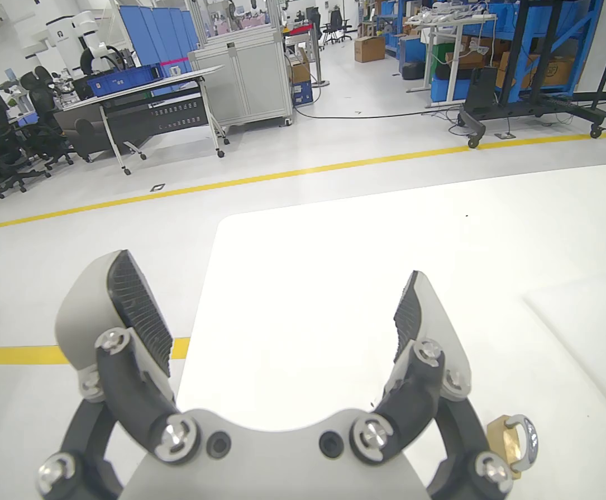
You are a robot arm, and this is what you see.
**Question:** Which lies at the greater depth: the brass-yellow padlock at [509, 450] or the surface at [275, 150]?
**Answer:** the surface at [275, 150]

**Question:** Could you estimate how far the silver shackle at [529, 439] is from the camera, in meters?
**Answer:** about 0.2 m

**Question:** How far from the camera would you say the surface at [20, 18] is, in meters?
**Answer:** about 4.3 m

